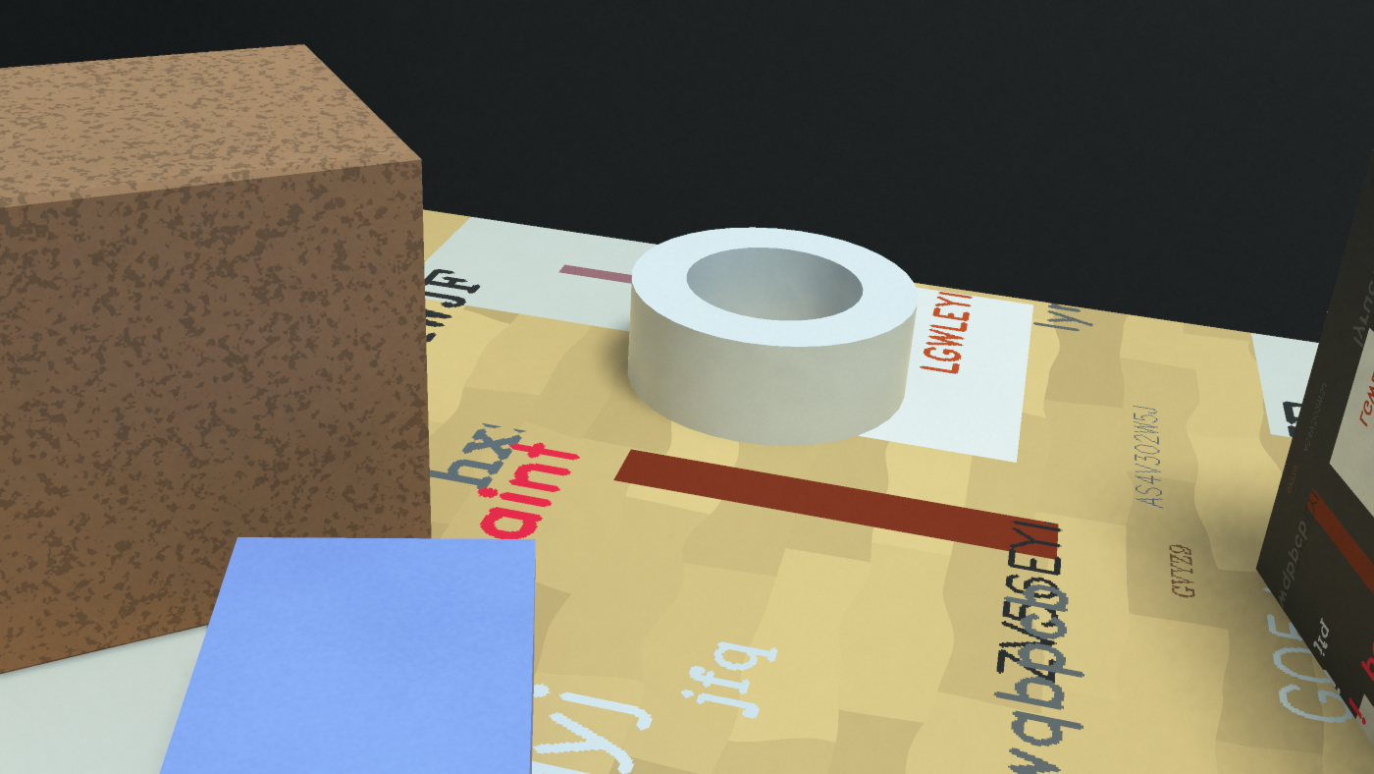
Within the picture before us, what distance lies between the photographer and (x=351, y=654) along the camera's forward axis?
0.557 ft

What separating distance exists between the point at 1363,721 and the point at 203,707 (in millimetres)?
147

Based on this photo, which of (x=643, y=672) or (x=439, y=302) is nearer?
(x=643, y=672)

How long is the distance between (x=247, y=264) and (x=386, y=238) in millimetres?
18

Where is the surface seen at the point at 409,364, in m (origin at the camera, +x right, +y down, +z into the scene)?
(-0.037, -0.003, 0.206)

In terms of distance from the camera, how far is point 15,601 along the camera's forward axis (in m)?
0.20

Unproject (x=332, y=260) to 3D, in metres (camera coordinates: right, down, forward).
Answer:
(-0.045, -0.016, 0.194)

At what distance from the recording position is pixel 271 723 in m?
0.16

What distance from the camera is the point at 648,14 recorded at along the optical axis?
0.54 metres

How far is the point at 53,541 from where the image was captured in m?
0.19

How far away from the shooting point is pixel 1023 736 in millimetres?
200

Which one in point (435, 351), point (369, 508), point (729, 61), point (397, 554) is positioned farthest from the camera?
point (729, 61)

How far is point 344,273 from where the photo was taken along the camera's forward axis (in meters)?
0.20

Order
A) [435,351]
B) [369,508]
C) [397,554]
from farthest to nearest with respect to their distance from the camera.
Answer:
[435,351] → [369,508] → [397,554]

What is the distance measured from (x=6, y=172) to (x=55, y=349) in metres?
0.02

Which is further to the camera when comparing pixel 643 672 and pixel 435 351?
pixel 435 351

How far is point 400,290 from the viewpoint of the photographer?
201 mm

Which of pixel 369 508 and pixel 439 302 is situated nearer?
pixel 369 508

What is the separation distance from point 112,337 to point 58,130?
1.16 inches

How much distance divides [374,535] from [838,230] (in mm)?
362

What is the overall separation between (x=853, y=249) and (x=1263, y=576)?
0.10 metres

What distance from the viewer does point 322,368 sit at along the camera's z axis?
0.658ft

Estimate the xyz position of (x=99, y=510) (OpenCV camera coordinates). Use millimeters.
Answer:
(-75, 16, 195)
